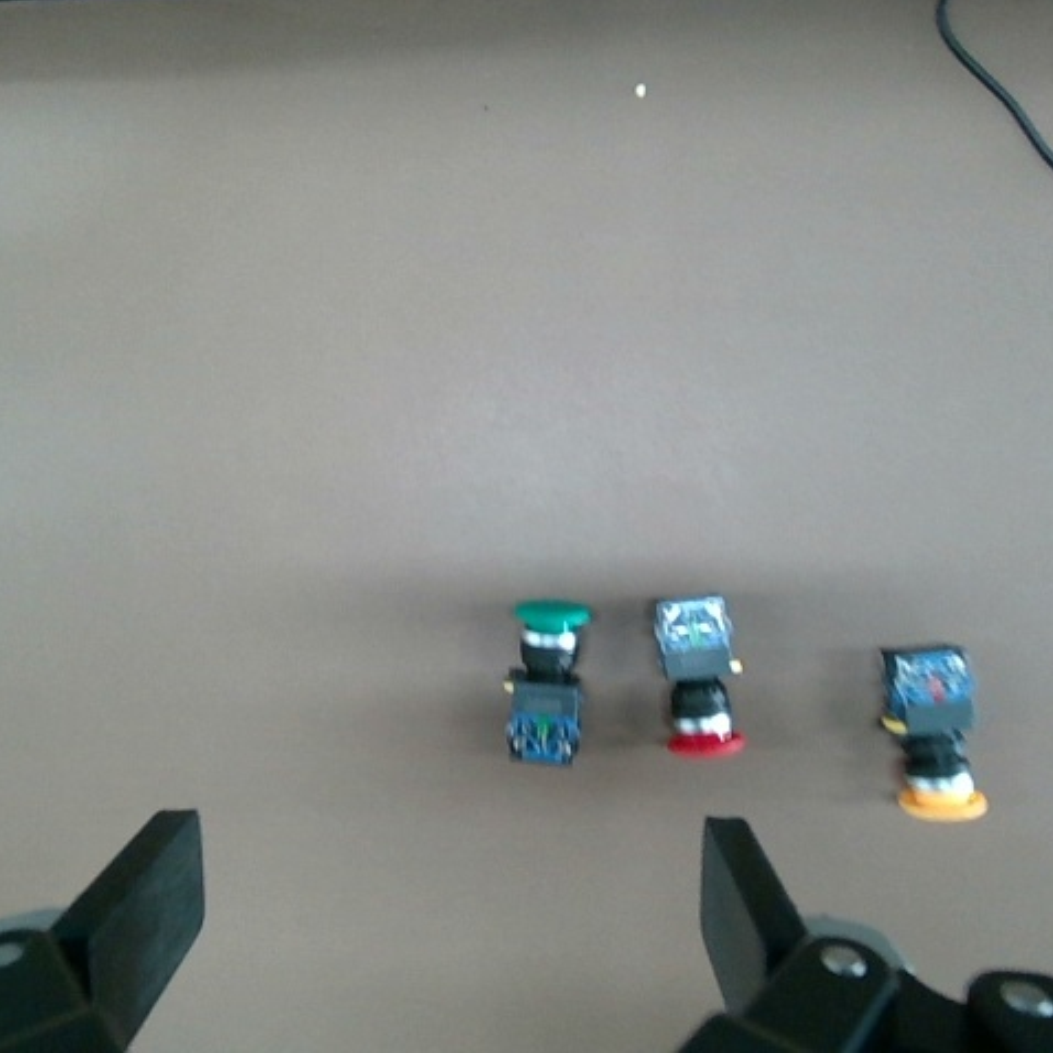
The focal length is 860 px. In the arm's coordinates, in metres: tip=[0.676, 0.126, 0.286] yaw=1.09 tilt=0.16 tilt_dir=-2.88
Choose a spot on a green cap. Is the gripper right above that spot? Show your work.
Green cap: at (547, 613)
Where the gripper would land: (548, 651)
Gap right in the image ≈ 0.000 m
Gap up in the image ≈ 0.018 m
Image right, in the arm's axes = (cos(yaw), sin(yaw)) = (cos(1.09), sin(1.09)) = (0.462, 0.887)
Image up, in the arm's axes = (-sin(yaw), cos(yaw)) = (-0.887, 0.462)
Move = gap right × image right + gap up × image up = 0.000 × (0.462, 0.887) + 0.018 × (-0.887, 0.462) = (-0.016, 0.008) m
Target = tip + move = (0.676, 0.126) + (-0.016, 0.008) = (0.660, 0.134) m
Distance to move = √((-0.016)² + 0.008²) = 0.018 m
Lined up (within 0.02 m)? 0.018 < 0.02, so yes
